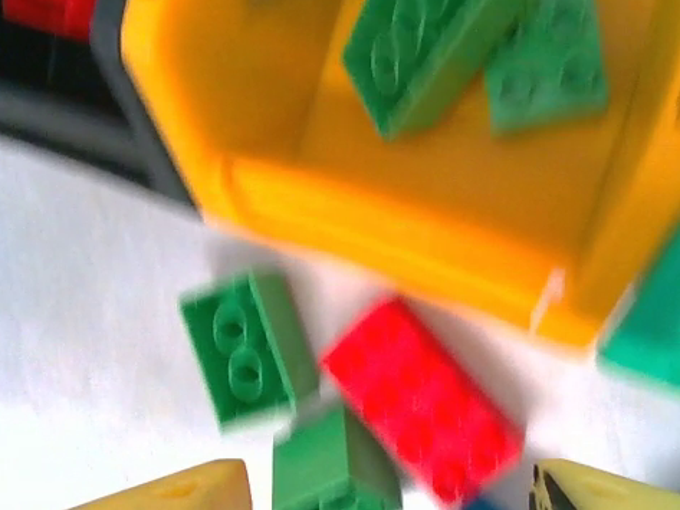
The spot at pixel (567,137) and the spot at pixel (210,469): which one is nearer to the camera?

The spot at pixel (210,469)

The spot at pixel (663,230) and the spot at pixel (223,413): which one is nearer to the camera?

The spot at pixel (663,230)

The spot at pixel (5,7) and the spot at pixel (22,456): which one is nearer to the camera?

The spot at pixel (5,7)

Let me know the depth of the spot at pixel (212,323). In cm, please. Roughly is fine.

20 centimeters

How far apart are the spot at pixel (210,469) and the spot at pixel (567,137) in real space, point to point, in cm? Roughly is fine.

14 centimeters

